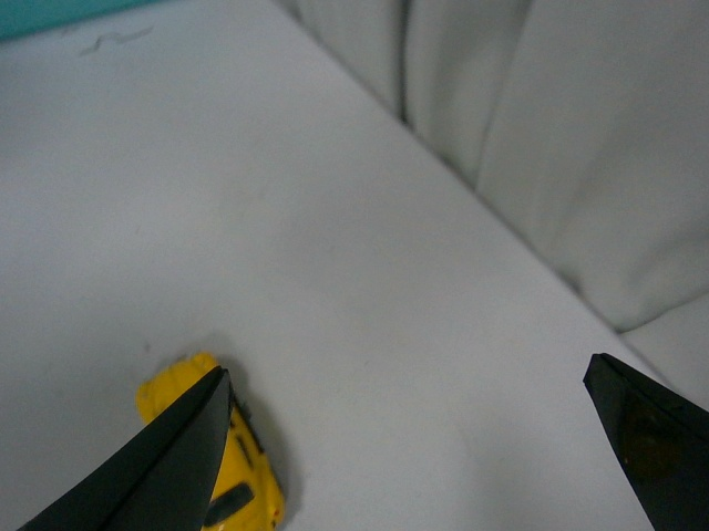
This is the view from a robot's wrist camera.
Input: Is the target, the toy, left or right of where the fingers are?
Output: left
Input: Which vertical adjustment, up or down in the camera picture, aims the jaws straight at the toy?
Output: down
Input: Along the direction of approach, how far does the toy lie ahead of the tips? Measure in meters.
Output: 0.054
